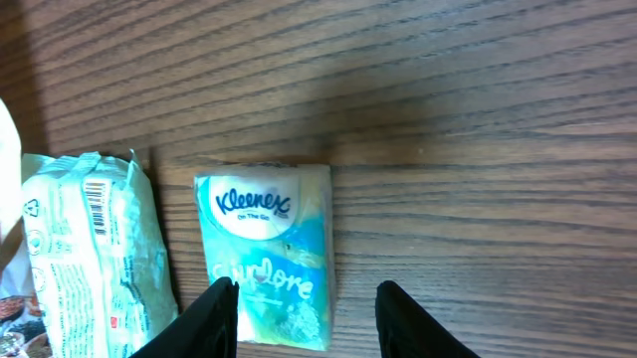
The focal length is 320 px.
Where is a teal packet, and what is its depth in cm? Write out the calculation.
Pixel: (90, 248)
Opposite edges: (32, 266), (161, 240)
Size in pixels = √((161 - 32)² + (266 - 240)²) = 132 px
Physical size ≈ 6.8 cm
Depth = focal length × physical size / size in pixels = 320 × 6.8 / 132 = 16.5 cm
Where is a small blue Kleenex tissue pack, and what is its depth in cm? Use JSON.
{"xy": [266, 248], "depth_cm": 12.5}
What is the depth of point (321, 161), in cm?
14.2
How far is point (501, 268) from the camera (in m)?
0.136
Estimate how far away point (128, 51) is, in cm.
15.0
